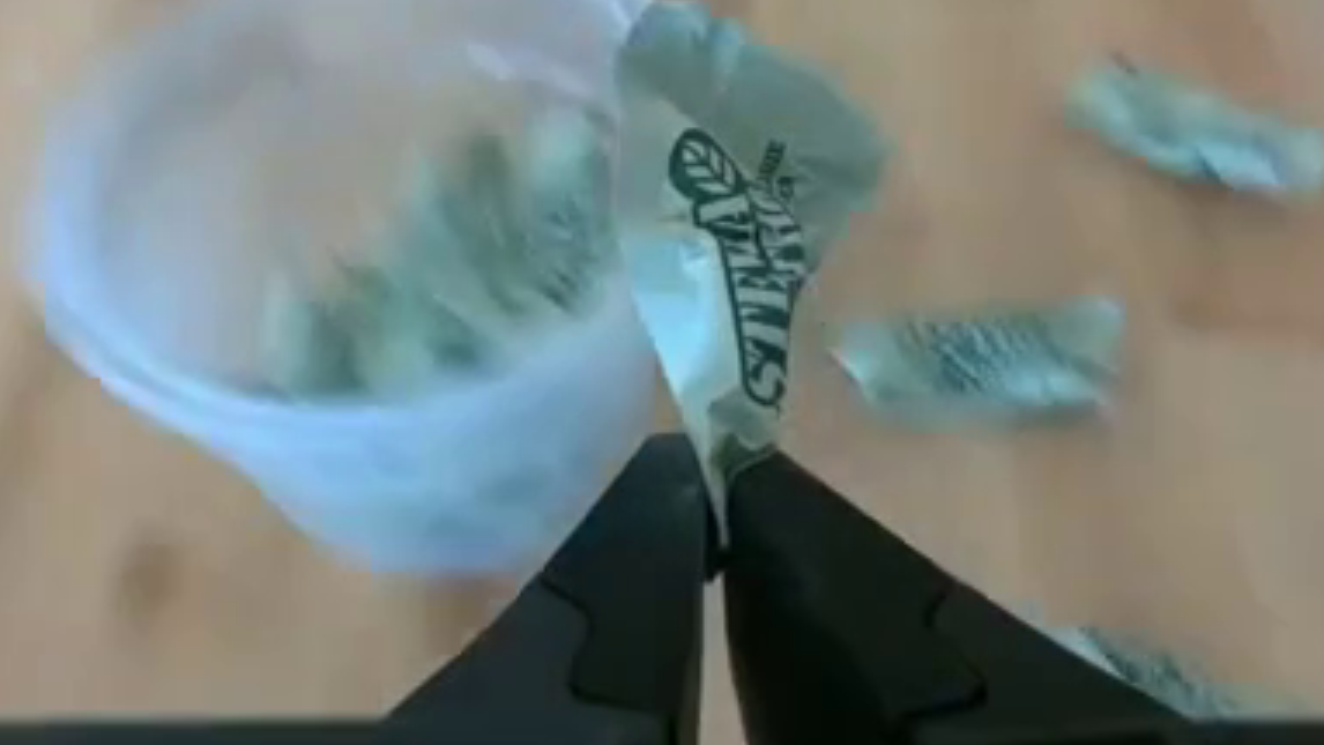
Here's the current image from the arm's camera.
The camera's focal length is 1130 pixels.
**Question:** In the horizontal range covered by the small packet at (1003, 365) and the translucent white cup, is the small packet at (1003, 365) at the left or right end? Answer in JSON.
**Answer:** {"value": "right"}

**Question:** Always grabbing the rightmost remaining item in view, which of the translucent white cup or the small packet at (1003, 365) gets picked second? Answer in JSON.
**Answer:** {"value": "the translucent white cup"}

